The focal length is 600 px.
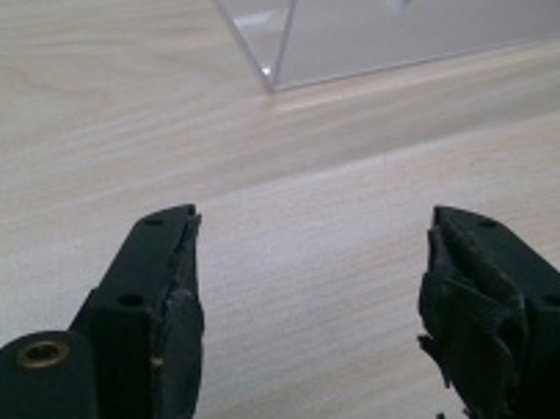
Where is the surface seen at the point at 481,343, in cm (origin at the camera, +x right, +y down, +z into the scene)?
(2.8, 1.8, 8.3)

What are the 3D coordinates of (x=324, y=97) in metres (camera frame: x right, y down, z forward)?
(0.014, -0.037, 0.200)

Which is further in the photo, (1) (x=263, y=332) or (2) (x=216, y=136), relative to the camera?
(2) (x=216, y=136)

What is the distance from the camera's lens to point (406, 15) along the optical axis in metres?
0.186

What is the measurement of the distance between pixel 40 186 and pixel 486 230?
0.120 m

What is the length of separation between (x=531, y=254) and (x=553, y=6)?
166mm

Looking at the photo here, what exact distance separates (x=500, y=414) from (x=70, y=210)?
120mm

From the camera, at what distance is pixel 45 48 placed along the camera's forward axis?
0.191 meters

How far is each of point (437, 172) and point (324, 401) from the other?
0.277 ft

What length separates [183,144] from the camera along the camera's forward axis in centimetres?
17.8

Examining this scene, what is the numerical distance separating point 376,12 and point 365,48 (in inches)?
0.56

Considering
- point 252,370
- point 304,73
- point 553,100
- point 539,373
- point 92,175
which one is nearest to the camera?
point 539,373

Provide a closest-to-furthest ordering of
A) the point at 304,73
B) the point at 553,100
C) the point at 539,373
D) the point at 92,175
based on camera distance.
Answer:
the point at 539,373 → the point at 92,175 → the point at 304,73 → the point at 553,100

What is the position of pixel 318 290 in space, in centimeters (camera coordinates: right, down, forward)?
(1.0, 2.2, 15.9)

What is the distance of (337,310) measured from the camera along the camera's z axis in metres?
0.156

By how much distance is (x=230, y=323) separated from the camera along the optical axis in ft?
0.488

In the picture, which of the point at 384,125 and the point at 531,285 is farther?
the point at 384,125

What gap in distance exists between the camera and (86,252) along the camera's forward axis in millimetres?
153

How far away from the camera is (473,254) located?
87 mm

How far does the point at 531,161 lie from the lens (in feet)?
0.657

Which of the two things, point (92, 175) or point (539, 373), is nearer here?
point (539, 373)

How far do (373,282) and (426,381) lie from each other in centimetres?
2.9

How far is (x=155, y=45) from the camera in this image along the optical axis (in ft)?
0.657
